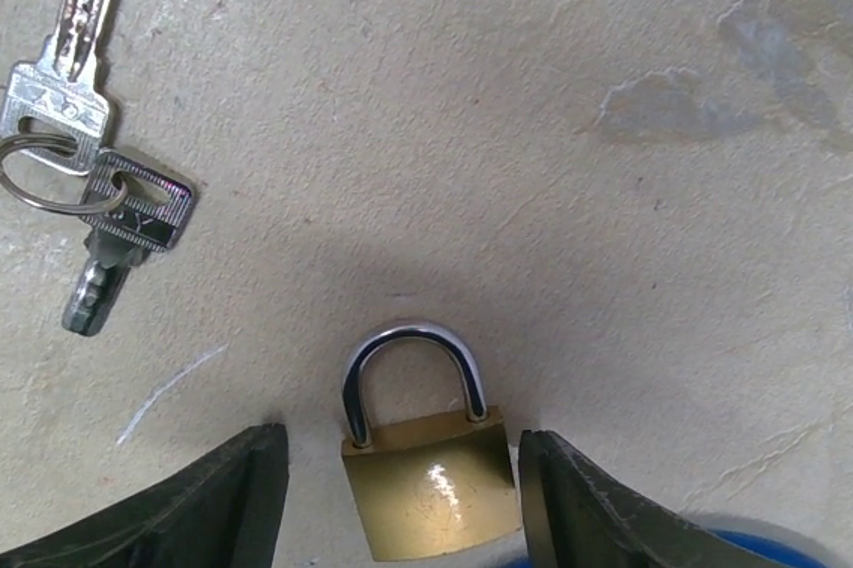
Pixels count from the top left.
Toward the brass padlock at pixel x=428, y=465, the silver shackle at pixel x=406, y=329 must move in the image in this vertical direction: down.
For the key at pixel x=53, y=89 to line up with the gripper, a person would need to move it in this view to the right.
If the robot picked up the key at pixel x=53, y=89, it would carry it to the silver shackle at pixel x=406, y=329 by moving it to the right in the frame.
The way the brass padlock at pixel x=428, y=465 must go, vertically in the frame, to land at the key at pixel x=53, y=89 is up.
